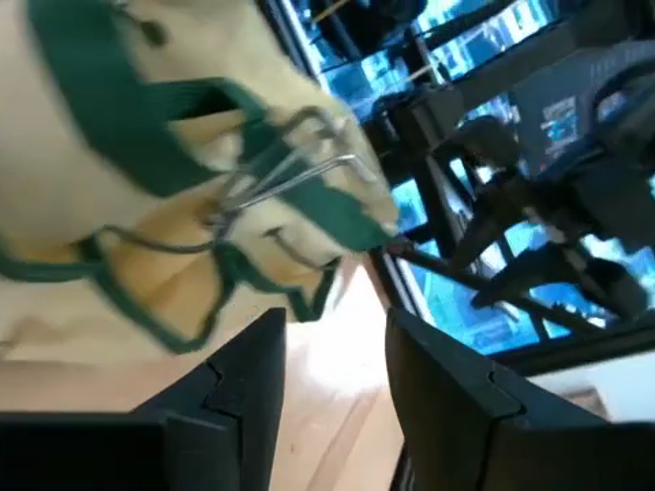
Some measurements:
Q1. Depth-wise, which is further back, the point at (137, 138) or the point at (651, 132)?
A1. the point at (651, 132)

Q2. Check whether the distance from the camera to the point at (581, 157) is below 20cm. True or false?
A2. false

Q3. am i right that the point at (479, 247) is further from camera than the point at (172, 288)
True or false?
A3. true

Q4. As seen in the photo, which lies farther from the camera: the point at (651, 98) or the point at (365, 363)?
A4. the point at (365, 363)

